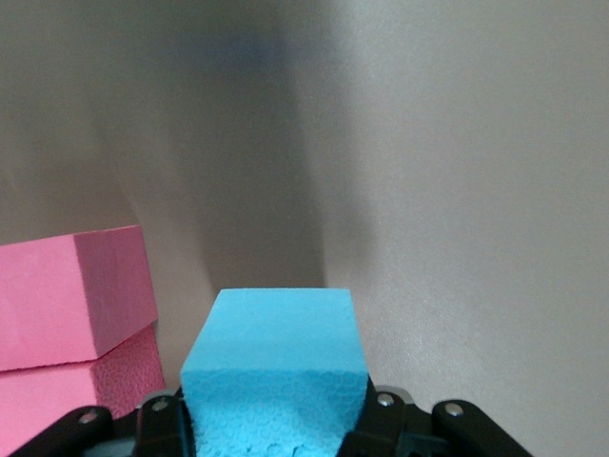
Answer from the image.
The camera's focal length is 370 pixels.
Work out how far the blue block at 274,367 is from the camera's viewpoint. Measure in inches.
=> 4.4 inches, roughly.
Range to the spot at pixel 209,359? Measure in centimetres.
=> Looks like 11.6 centimetres.
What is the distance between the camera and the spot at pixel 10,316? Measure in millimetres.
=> 170 millimetres from the camera.
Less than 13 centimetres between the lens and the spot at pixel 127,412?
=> No.
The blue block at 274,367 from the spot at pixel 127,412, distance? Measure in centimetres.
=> I get 12.8 centimetres.
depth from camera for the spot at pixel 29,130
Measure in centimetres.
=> I'd estimate 22.5 centimetres.
